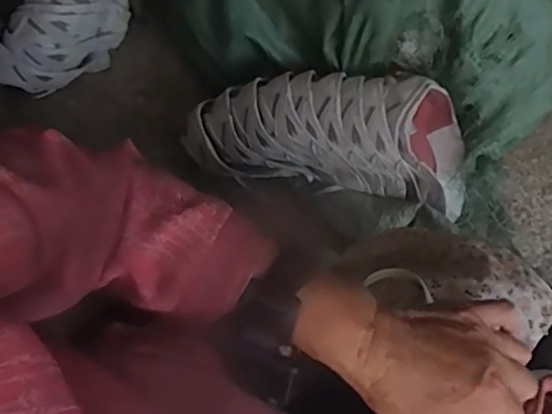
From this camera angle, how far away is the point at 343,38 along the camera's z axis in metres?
0.88

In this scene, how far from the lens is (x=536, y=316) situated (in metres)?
0.43

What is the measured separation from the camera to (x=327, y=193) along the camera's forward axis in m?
0.93

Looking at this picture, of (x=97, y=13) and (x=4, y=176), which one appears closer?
(x=4, y=176)

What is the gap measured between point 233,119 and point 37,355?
2.221ft

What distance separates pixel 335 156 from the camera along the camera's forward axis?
88.5 centimetres

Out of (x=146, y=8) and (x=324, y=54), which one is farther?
(x=146, y=8)

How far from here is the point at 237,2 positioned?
924 mm

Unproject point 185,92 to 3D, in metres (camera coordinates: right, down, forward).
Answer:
(-0.167, -0.212, 1.051)

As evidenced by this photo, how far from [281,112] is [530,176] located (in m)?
0.46

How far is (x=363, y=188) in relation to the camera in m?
0.92

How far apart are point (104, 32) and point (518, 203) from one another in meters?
0.81

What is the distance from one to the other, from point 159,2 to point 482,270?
0.91 m

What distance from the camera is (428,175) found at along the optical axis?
86.9cm

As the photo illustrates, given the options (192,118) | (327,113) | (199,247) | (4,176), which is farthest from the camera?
(192,118)

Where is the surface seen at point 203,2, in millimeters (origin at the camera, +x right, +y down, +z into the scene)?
(-125, -354, 979)

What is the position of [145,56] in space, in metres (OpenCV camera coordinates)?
(-0.255, -0.295, 1.106)

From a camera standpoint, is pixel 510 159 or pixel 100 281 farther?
pixel 510 159

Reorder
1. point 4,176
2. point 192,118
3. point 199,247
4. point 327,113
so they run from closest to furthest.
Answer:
point 4,176 → point 199,247 → point 327,113 → point 192,118

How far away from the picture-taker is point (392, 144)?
2.798 ft

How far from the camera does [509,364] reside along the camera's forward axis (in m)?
0.35

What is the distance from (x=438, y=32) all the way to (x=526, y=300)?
0.54 metres

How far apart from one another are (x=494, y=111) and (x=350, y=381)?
2.217 ft
